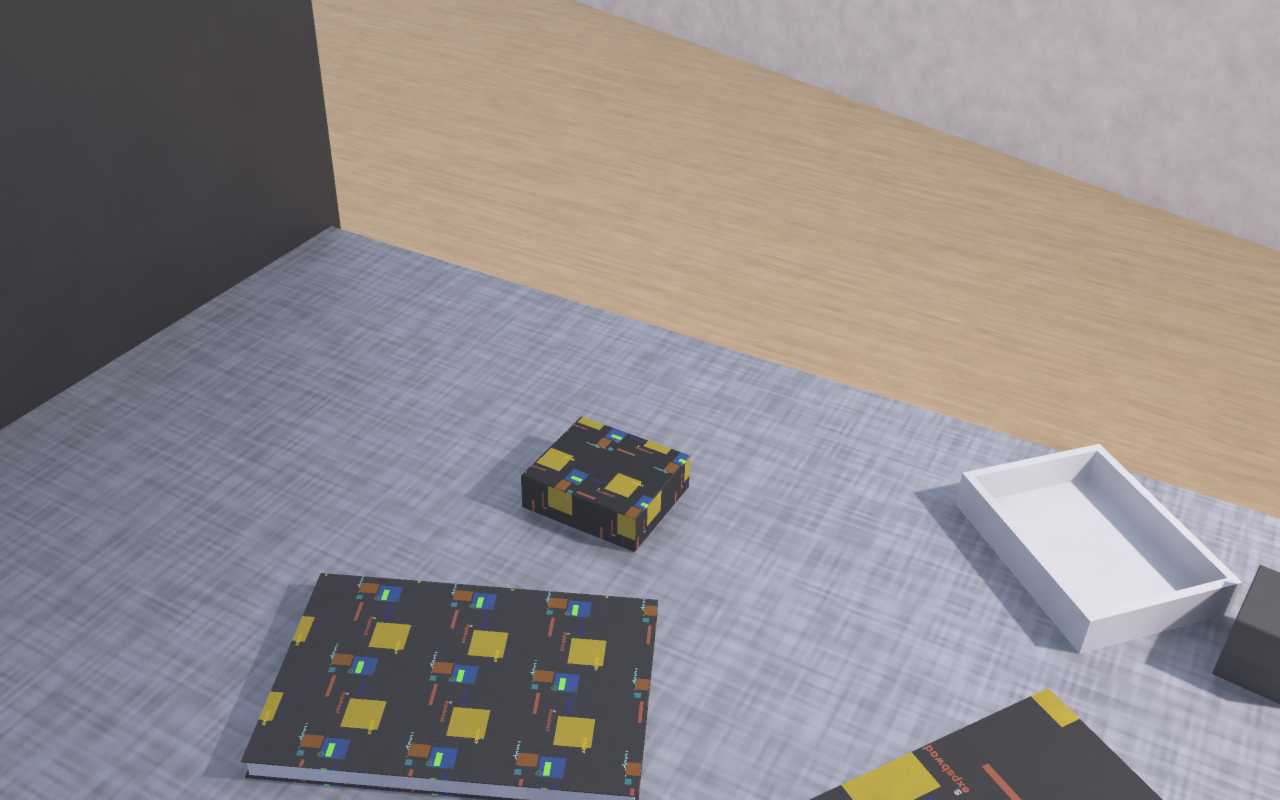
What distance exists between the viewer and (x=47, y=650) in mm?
690

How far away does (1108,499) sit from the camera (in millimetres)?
818

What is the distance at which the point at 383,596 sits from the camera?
713 mm

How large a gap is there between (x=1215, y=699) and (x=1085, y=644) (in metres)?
0.07

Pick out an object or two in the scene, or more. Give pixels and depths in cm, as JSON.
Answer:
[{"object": "box", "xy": [606, 483], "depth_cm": 77.8}]

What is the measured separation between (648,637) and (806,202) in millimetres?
2527

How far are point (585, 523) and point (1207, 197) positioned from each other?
2.73 m

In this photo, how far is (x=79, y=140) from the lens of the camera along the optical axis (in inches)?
33.02

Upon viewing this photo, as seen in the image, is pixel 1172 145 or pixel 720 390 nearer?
pixel 720 390

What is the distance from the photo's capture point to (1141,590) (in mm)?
749

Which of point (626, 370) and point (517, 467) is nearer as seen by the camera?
point (517, 467)

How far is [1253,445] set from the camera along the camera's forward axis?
2326 mm

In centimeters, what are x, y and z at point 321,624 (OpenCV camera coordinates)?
(-18.0, 12.7, 69.4)

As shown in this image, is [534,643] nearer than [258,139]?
Yes

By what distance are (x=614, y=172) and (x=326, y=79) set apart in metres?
1.05

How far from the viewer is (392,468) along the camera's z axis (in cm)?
82.9

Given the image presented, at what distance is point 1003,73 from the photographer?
328.3 cm

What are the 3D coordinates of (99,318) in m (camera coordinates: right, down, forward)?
(-0.396, -0.060, 0.900)
